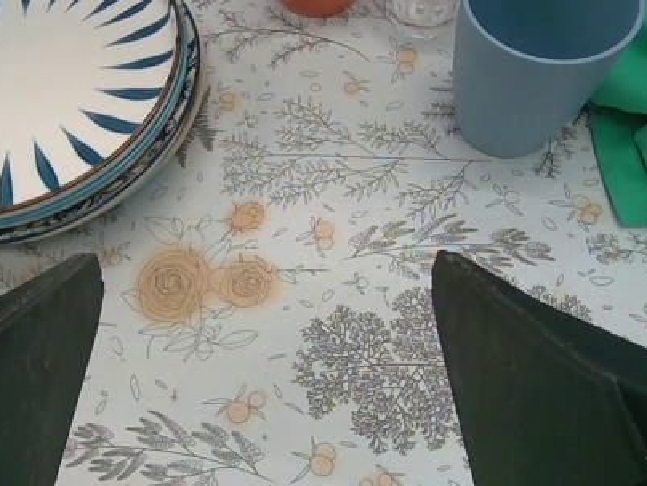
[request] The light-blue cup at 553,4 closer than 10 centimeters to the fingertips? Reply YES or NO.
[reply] NO
